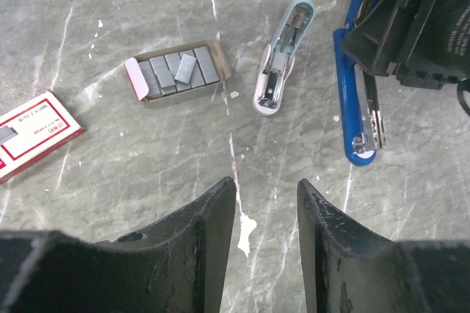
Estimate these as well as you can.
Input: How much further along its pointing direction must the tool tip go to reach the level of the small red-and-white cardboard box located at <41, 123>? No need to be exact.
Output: 71 mm
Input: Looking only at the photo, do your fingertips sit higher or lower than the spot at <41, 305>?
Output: Higher
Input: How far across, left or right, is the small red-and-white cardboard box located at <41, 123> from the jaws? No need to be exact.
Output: Left 170 mm
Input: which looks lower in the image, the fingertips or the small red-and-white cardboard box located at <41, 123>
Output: The fingertips
